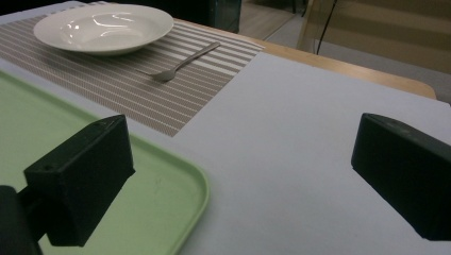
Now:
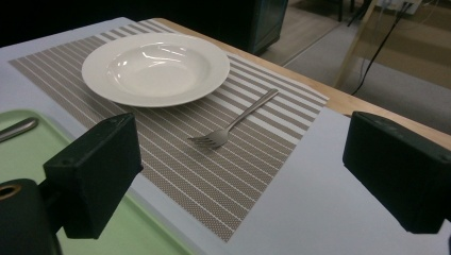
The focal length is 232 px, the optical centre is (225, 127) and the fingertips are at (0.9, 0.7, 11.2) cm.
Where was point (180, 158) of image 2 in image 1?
[131, 91]
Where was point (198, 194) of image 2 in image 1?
[148, 111]
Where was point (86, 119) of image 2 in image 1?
[43, 72]
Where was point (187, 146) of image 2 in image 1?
[138, 82]
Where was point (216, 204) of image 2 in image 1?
[163, 115]
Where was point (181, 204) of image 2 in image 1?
[133, 118]
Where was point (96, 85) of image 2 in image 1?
[48, 40]
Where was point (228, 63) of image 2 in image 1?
[172, 22]
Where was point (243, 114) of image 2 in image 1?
[187, 59]
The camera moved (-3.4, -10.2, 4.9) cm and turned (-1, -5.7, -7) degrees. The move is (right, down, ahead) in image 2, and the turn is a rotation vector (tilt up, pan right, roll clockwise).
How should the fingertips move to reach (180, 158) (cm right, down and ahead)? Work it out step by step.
Match in image 1: (131, 91)
Lens distortion: small
With the camera's turn undone = (131, 91) rotated by (1, 5.7, 7) degrees = (162, 79)
Parallax in y = 79 - 158 = -79 px
Pixels from centre = 79 - 127 = -48 px
Depth = (focal length × move down - pixels from centre × move ahead) / parallax = (232 × (-10.2) - (-48) × 4.9) / (-79) = (-2366.4 - (-235.2)) / (-79) = -2131.2 / (-79) = 27.0 cm
Right of the camera = (x - centre x) × depth / focal length = (180 - 225) × 27.0 / 232 = -5.2 cm
Down from the camera = (y - centre y) × depth / focal length = (158 - 127) × 27.0 / 232 = 3.6 cm
From the fingertips = (right, down, depth) - fingertips = (-5.2, 3.6, 27.0) - (0.9, 0.7, 11.2) = (-6.1, 2.9, 15.8) cm
If I closed now, would that point be between the fingertips? no
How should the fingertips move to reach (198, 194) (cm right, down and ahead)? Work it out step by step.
Match in image 1: (148, 111)
Lens distortion: small
With the camera's turn undone = (148, 111) rotated by (1, 5.7, 7) degrees = (175, 100)
Parallax in y = 100 - 194 = -94 px
Pixels from centre = 100 - 127 = -27 px
Depth = (focal length × move down - pixels from centre × move ahead) / parallax = (232 × (-10.2) - (-27) × 4.9) / (-94) = (-2366.4 - (-132.3)) / (-94) = -2234.1 / (-94) = 23.8 cm
Right of the camera = (x - centre x) × depth / focal length = (198 - 225) × 23.8 / 232 = -2.8 cm
Down from the camera = (y - centre y) × depth / focal length = (194 - 127) × 23.8 / 232 = 6.9 cm
From the fingertips = (right, down, depth) - fingertips = (-2.8, 6.9, 23.8) - (0.9, 0.7, 11.2) = (-3.7, 6.2, 12.6) cm
If I closed now, would that point be between the fingertips? no
